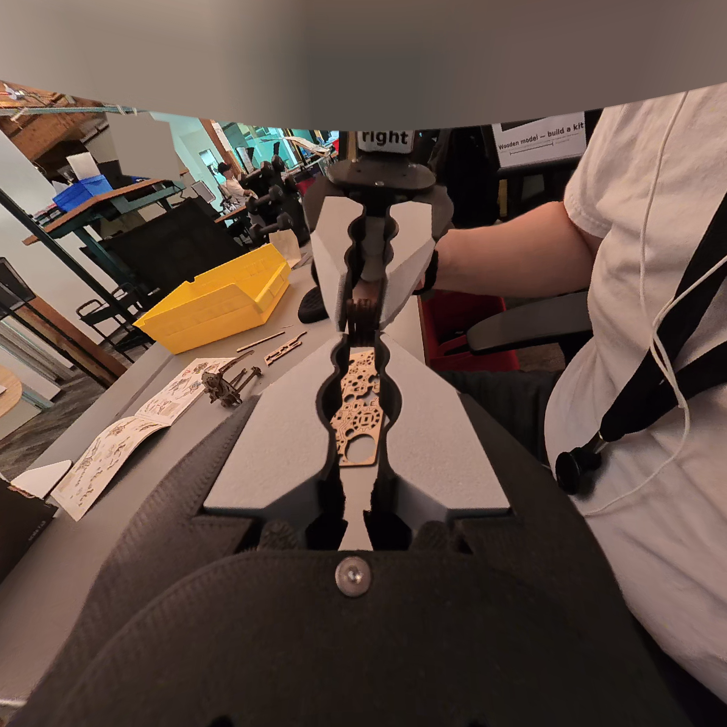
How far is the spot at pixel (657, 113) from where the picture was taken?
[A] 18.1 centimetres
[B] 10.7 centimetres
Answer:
A
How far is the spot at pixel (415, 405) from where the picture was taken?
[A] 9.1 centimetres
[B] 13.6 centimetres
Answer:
A
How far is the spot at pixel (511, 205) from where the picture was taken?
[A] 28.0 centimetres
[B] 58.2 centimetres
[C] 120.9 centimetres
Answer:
C
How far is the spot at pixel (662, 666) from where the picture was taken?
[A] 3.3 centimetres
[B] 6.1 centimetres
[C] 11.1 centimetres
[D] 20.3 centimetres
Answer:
D
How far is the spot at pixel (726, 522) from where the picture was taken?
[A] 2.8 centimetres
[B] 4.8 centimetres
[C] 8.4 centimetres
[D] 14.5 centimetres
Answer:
D
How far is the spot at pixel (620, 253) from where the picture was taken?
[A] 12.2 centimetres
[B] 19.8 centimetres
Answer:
B
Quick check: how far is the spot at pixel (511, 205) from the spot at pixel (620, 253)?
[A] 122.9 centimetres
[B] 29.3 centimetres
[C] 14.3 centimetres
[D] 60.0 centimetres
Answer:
A
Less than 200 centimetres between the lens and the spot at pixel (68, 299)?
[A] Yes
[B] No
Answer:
B
